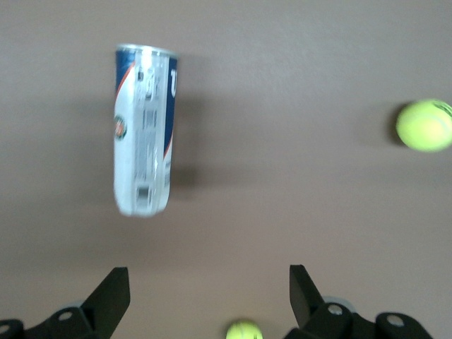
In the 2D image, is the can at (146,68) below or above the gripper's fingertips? above
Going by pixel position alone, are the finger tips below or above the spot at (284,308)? above
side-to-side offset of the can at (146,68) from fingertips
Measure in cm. left by 7.9
